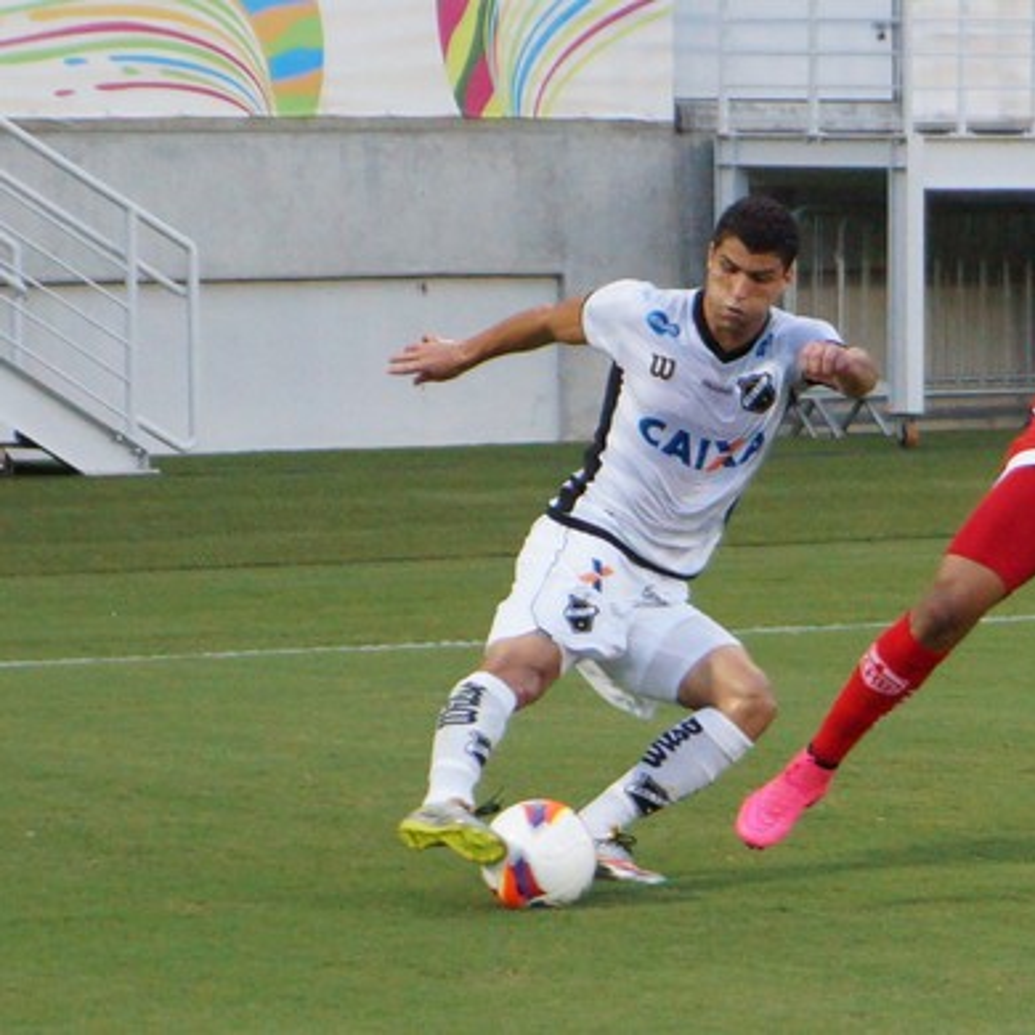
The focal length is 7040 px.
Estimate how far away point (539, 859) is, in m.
17.203
